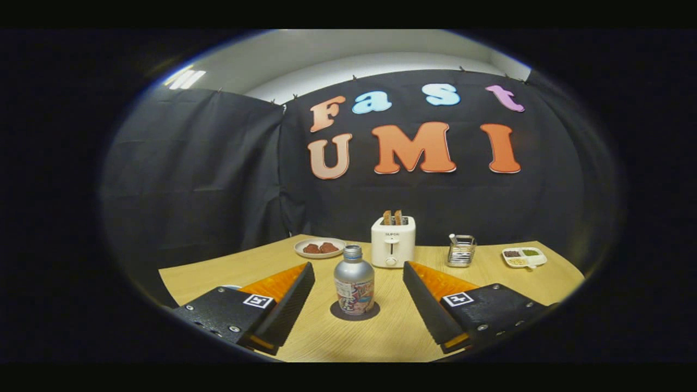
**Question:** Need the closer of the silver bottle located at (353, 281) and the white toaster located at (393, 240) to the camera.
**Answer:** the silver bottle

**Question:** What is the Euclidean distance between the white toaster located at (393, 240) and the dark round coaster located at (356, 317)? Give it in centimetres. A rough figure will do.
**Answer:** 26cm

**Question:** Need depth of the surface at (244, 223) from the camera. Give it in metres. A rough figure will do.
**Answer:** 0.88m

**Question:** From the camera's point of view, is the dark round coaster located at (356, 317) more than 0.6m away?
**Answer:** no

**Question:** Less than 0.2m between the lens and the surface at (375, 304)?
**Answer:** no

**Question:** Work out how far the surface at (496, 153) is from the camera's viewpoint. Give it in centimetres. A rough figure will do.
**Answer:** 57cm

